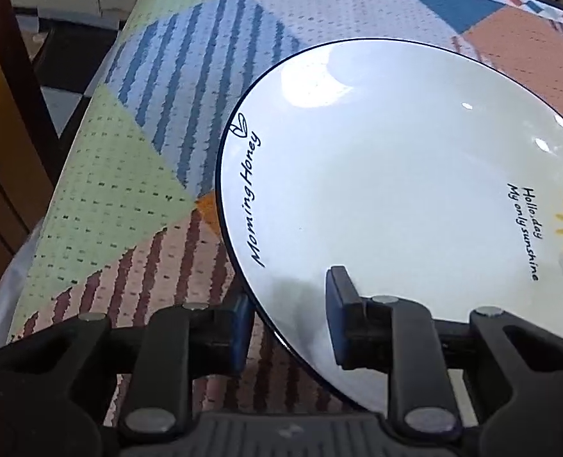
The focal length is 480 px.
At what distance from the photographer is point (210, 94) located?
0.852 feet

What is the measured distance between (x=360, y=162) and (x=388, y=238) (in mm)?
36

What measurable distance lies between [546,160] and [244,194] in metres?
0.15

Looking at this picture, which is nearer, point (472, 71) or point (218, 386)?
point (218, 386)

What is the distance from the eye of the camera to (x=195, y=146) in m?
0.24

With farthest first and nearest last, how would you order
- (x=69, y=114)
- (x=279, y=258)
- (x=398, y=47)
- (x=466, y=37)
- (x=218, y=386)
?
(x=69, y=114)
(x=466, y=37)
(x=398, y=47)
(x=218, y=386)
(x=279, y=258)

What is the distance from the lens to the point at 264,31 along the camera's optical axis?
0.29m

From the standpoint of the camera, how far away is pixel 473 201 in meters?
0.20

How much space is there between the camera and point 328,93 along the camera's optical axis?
208 mm

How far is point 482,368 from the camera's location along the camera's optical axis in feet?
0.28

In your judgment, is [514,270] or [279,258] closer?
[279,258]

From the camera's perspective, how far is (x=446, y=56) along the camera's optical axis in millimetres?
222

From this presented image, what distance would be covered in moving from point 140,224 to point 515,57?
30.3 centimetres

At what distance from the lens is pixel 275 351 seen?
0.655 feet

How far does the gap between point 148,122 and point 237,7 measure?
0.381 feet

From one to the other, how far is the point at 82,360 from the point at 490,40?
367mm

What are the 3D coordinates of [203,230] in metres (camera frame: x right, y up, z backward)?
(-0.036, -0.001, -0.221)

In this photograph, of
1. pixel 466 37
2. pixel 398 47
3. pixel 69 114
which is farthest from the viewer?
pixel 69 114

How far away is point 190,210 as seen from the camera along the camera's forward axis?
0.737 ft

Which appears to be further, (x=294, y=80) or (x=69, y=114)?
(x=69, y=114)

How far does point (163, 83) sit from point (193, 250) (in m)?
0.11

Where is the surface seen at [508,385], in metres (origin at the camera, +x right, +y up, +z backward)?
(0.036, -0.026, -0.069)

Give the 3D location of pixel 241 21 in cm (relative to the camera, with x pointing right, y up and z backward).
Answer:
(-2.7, 13.5, -29.3)
